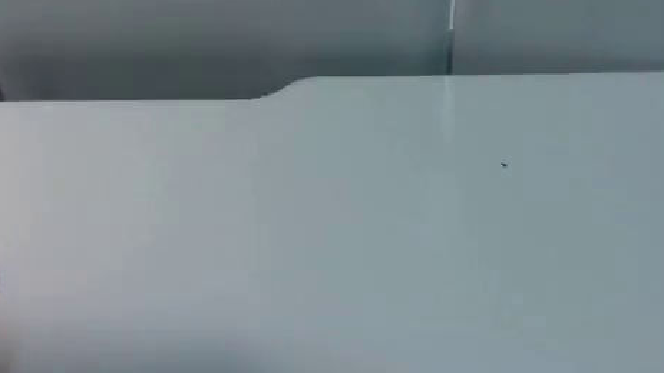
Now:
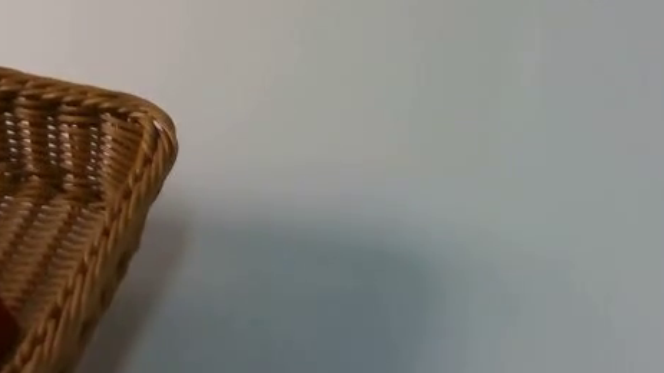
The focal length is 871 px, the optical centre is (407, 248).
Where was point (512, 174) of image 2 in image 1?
[423, 366]
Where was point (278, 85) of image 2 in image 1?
[192, 255]
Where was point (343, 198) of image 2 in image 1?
out of view
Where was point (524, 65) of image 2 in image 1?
[435, 241]
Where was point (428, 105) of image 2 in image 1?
[341, 283]
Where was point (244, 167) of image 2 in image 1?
[154, 351]
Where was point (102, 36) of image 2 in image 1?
[8, 190]
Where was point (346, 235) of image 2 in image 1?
out of view
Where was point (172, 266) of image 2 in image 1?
out of view
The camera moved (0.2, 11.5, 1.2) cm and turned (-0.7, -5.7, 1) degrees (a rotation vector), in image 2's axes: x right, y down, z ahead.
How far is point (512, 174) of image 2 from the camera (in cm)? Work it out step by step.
Match in image 1: (423, 366)
Lens distortion: small
Without the rotation = (423, 366) rotated by (0.7, 5.7, -1) degrees = (512, 355)
Shift in y = 355 − 174 = 181 px
Pixels from centre = 355 − 248 = 107 px
Depth = (focal length × move down − pixels from centre × move ahead) ÷ shift = (871 × 11.5 − 107 × 1.2) ÷ 181 = (10016.5 − 128.4) ÷ 181 = 9888.1 ÷ 181 = 54.6 cm
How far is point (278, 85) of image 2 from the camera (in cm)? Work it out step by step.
Match in image 1: (192, 255)
Lens distortion: small
Without the rotation = (192, 255) rotated by (0.7, 5.7, -1) degrees = (282, 247)
Shift in y = 247 − 85 = 162 px
Pixels from centre = 247 − 248 = -1 px
Depth = (focal length × move down − pixels from centre × move ahead) ÷ shift = (871 × 11.5 − (-1) × 1.2) ÷ 162 = (10016.5 − (-1.2)) ÷ 162 = 10017.7 ÷ 162 = 61.8 cm
